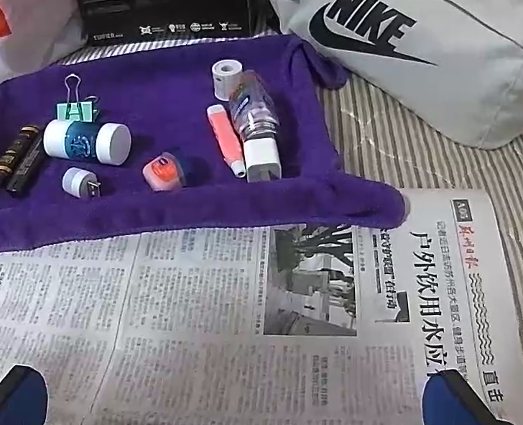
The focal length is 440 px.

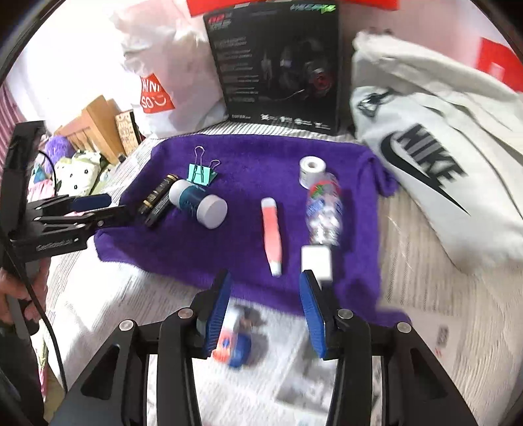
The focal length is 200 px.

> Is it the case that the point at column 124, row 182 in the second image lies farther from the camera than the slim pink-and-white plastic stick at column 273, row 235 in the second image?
yes
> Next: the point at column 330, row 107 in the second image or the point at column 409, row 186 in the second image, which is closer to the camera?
point at column 409, row 186 in the second image
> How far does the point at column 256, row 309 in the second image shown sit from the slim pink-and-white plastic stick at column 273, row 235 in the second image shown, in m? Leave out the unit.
0.075
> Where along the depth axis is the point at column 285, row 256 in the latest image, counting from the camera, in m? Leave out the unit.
0.202
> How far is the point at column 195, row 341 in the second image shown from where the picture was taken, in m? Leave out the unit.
0.063
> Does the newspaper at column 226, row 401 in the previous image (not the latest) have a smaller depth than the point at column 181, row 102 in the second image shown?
yes
